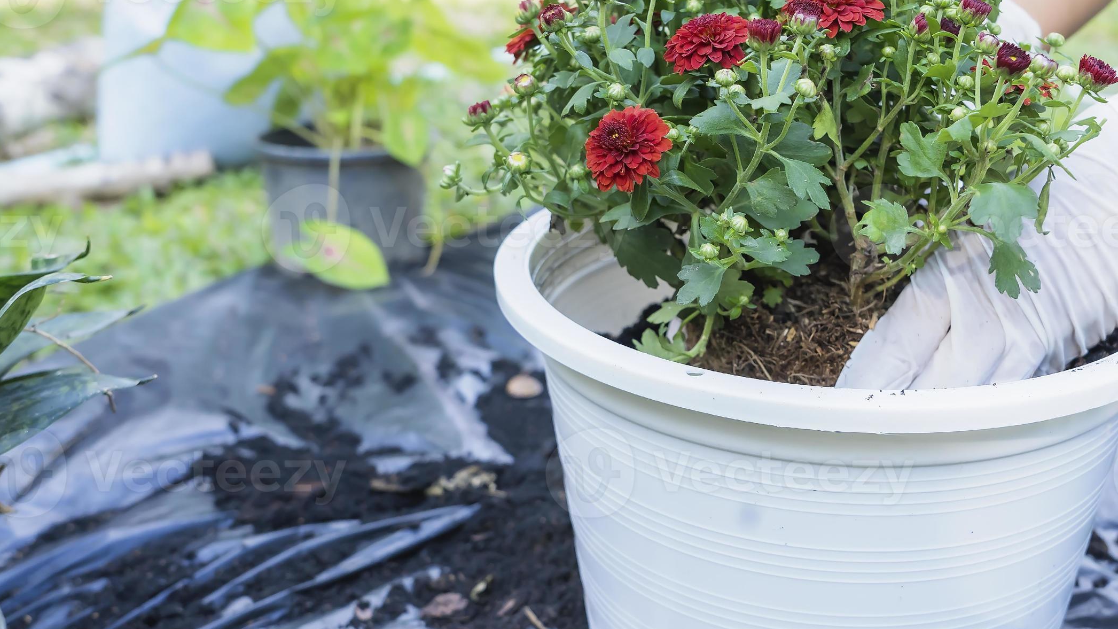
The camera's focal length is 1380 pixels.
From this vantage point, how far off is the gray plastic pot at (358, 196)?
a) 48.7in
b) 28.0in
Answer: a)
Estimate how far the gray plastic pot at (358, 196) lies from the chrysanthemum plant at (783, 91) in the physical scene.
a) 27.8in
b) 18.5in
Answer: a)
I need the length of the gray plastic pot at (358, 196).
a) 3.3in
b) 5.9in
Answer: b)
